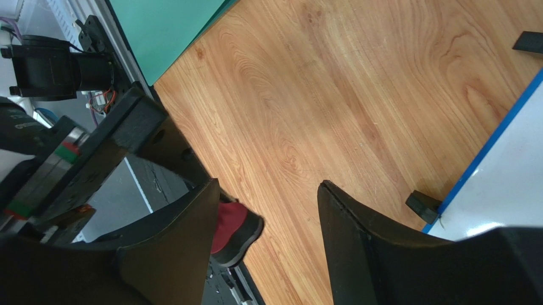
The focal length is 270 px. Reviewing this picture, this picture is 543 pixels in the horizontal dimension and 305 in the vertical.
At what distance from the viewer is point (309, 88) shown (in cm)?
31.2

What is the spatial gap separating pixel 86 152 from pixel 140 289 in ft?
0.213

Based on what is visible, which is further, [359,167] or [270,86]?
[270,86]

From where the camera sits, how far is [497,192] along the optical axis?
0.760 feet

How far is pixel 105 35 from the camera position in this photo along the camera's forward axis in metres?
0.476

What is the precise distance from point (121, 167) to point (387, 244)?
0.584m

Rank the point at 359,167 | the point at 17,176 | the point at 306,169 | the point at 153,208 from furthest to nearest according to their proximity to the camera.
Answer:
1. the point at 153,208
2. the point at 306,169
3. the point at 359,167
4. the point at 17,176

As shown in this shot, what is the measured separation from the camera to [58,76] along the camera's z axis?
0.391m

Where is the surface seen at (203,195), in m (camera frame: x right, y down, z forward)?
(-0.027, 0.019, 0.116)

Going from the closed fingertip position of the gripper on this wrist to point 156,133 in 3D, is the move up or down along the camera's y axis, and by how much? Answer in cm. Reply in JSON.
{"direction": "up", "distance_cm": 2.5}

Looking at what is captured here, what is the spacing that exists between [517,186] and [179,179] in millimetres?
433

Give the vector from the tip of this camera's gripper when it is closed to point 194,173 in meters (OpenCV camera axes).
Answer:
(-0.042, -0.004, 0.008)

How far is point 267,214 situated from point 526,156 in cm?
28.1

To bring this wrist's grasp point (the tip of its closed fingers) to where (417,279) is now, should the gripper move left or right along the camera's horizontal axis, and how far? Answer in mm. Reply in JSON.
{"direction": "right", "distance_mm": 30}

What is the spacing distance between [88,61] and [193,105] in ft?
0.644

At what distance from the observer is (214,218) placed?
0.436 ft

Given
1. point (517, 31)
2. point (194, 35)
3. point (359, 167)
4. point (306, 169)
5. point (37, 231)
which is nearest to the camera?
point (37, 231)

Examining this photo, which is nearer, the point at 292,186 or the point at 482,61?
the point at 482,61

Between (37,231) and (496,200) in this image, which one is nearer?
(37,231)

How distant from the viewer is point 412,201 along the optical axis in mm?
271

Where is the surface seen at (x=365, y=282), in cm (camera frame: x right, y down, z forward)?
(2.6, 3.5, 7.2)

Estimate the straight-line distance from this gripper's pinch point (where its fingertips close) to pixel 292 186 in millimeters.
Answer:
208

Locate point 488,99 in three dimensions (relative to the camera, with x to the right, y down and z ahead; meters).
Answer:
(0.188, -0.044, 0.231)

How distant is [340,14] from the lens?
0.277 m

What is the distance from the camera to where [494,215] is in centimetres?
22.2

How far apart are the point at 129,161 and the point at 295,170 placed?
35.3cm

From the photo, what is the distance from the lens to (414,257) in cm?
4.8
